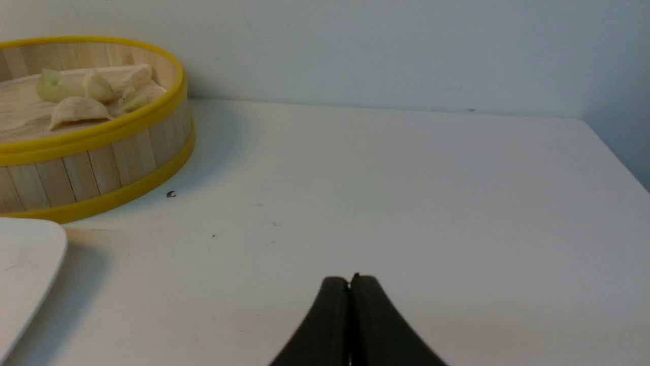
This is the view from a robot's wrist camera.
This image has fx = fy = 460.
Checking: how far is the spot at 427,306 from my camera right now? (Unit: cm) Format: JSON
Answer: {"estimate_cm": 30.1}
Say whether the spot at 91,282 is located less than 20 centimetres from the camera that shot this. Format: JSON
Answer: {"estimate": false}
How far away from the viewer does the spot at 609,96 sit? (Unit: cm) Format: JSON
Answer: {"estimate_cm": 51.8}
Need depth of the spot at 57,341 from the camera. (Unit: cm) Format: JSON
Answer: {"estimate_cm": 27.4}
Is the spot at 372,208 nearer the camera than the spot at 7,85 is? Format: JSON
Answer: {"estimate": true}
Is the spot at 287,334 nearer than 40 centimetres to the camera or not? Format: JSON
Answer: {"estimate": true}
What's the straight distance from the spot at 609,96 over to the spot at 372,208? (Unit: cm) Format: JSON
Answer: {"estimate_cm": 32.7}
